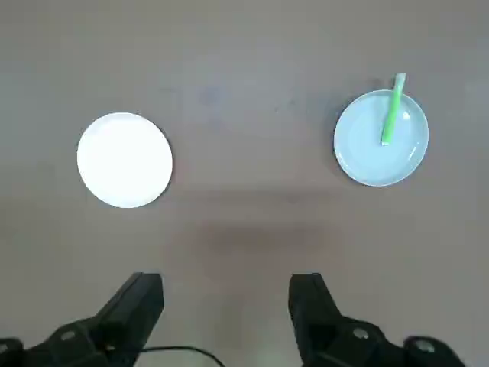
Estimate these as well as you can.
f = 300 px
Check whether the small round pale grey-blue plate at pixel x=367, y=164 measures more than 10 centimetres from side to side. yes
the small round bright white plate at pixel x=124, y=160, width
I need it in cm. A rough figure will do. 19
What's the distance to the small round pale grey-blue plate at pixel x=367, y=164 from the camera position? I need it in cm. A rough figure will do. 59
